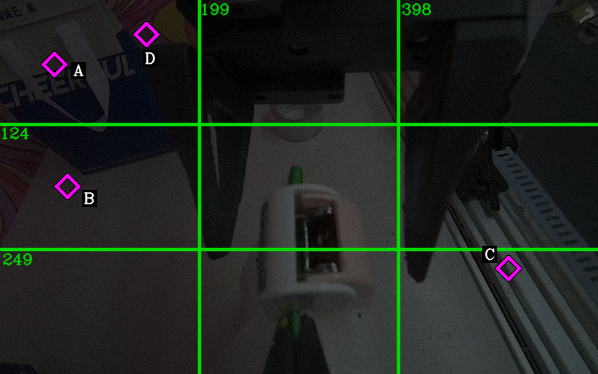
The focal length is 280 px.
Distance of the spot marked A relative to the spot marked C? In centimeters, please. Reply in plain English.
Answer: My estimate is 66.7cm.
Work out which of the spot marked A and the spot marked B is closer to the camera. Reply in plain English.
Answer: the spot marked A
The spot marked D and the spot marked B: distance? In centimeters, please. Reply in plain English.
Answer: I'd say 31.4cm.
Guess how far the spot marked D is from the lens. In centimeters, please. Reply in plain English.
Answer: Depth: 53.6cm.
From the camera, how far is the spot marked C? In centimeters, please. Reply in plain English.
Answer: 36.6cm.
